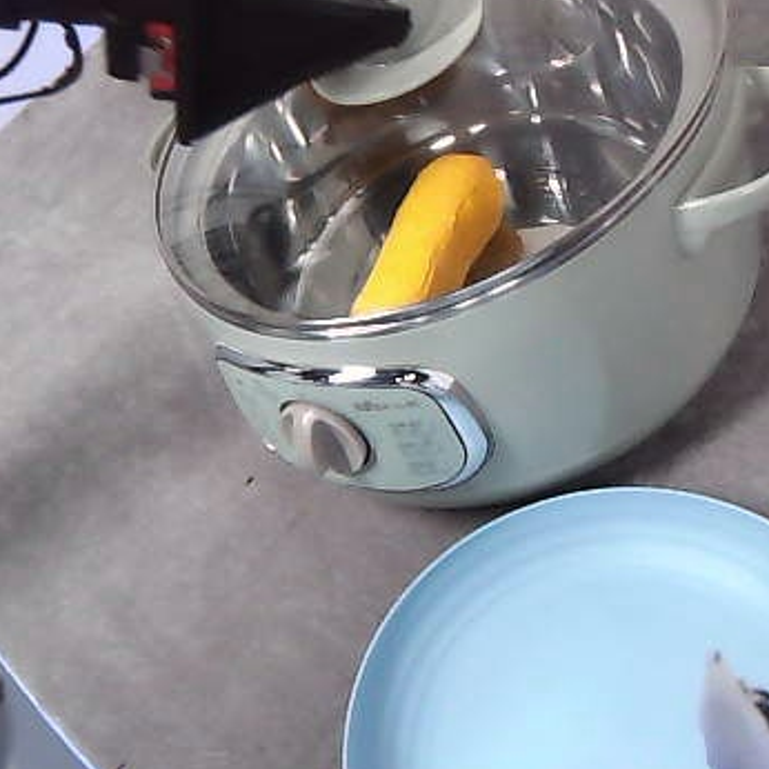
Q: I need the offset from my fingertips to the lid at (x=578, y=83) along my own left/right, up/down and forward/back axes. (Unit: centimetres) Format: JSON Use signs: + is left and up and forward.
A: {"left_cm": -9.9, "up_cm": 8.9, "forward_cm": 38.8}
